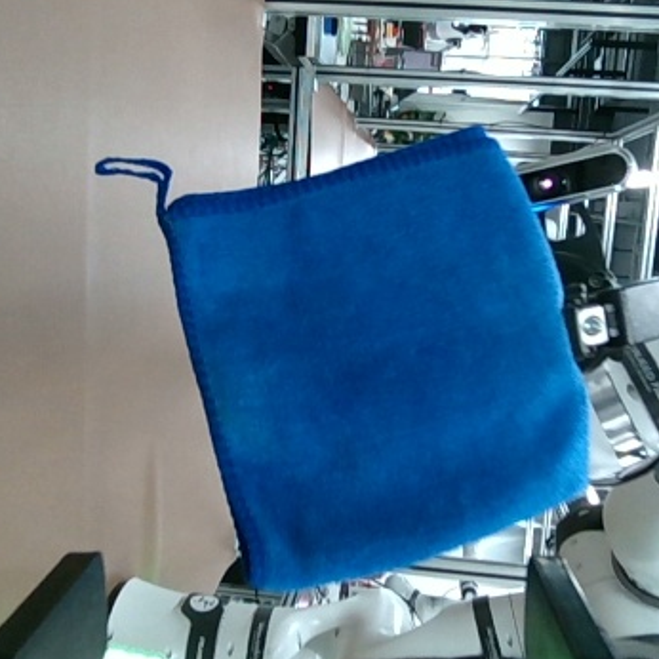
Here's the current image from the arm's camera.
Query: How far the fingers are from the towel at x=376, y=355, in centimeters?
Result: 13.9
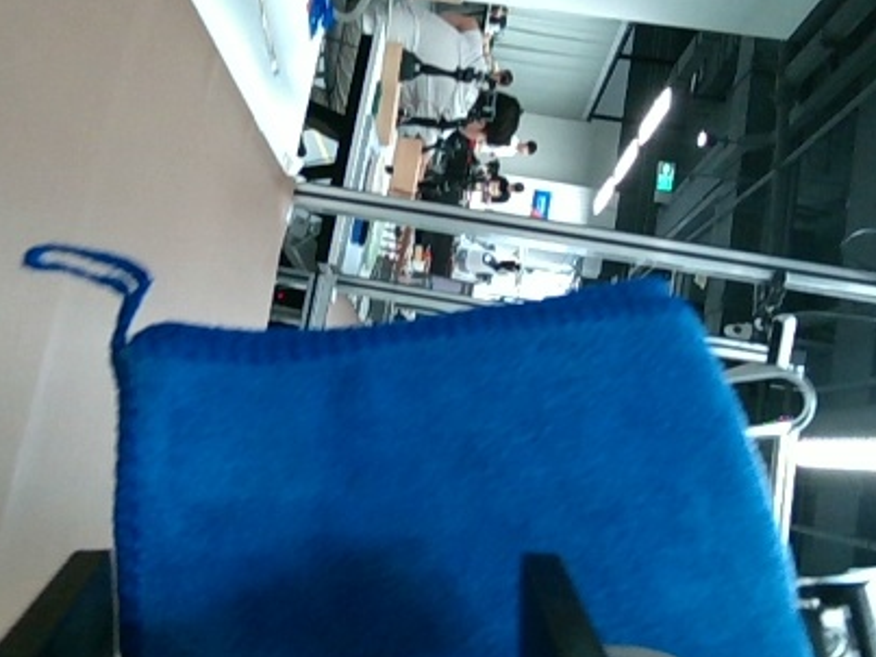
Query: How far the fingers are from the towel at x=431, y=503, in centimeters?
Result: 3.2
